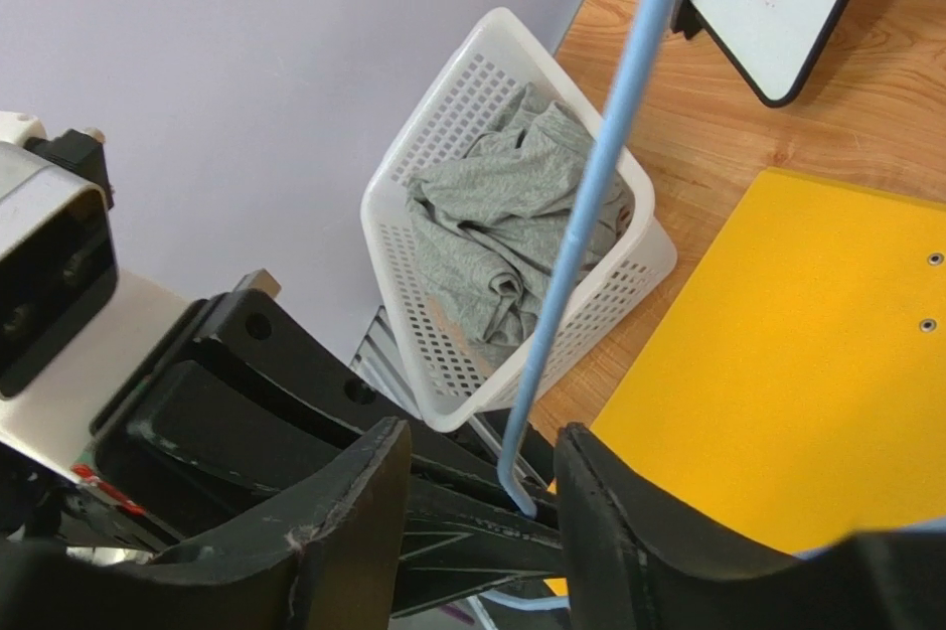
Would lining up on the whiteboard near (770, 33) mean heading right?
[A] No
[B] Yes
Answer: [B] Yes
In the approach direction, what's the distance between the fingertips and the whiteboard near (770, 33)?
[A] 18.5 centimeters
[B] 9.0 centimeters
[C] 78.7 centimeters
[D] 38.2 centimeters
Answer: [D] 38.2 centimeters
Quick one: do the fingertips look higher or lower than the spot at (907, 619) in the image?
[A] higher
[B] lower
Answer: [A] higher
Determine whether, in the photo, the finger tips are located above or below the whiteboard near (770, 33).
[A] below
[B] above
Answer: [A] below
